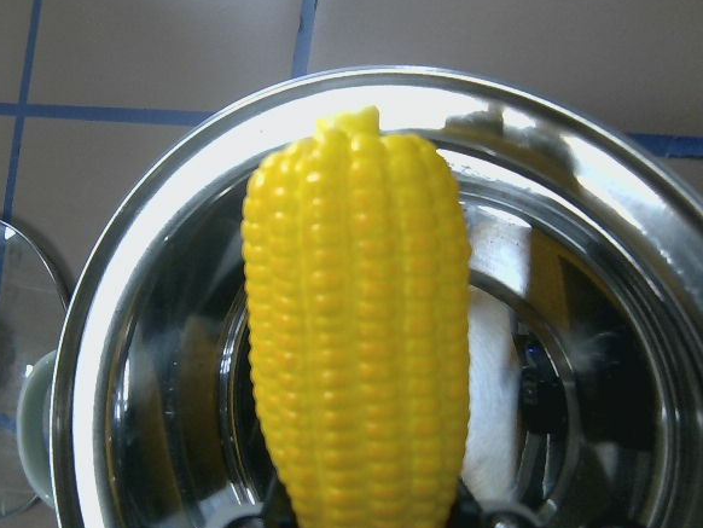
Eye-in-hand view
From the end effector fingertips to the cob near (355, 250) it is 0.081 m.
